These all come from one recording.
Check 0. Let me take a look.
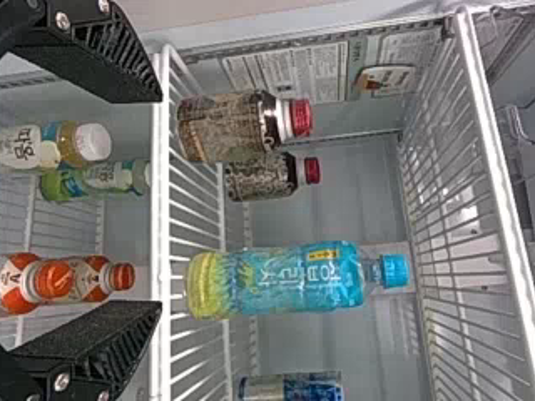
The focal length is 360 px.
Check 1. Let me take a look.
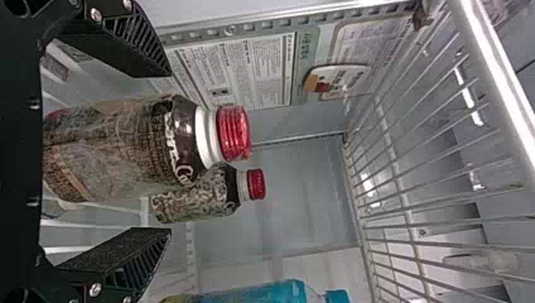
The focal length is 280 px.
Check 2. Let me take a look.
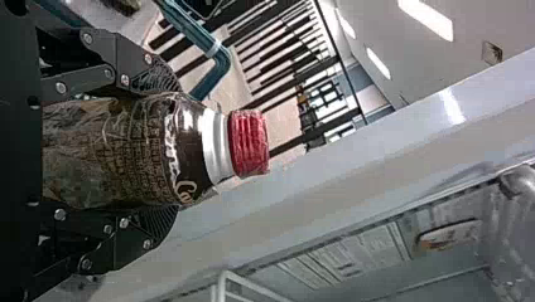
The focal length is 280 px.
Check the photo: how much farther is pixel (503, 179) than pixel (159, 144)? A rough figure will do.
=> 11 centimeters
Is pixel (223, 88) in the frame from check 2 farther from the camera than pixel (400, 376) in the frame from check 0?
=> Yep
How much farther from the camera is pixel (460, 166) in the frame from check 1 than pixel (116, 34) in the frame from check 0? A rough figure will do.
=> 33 centimeters
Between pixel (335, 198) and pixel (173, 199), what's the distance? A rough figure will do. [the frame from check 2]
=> 15 centimeters
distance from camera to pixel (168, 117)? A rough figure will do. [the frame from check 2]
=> 12 centimeters
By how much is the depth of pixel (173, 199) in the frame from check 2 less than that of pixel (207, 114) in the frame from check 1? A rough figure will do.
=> 4 centimeters
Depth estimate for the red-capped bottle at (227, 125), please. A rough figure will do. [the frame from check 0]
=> 34 centimeters
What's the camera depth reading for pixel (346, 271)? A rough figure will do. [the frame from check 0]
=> 32 centimeters
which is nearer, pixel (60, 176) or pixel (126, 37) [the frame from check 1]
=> Pixel (126, 37)
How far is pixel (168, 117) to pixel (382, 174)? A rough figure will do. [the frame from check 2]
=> 17 centimeters
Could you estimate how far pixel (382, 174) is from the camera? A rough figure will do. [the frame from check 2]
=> 22 centimeters
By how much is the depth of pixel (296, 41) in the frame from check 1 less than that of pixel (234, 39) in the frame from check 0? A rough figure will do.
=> 14 centimeters
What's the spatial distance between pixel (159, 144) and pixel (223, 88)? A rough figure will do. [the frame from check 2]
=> 221 centimeters
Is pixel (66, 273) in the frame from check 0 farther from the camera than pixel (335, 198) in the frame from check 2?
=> Yep
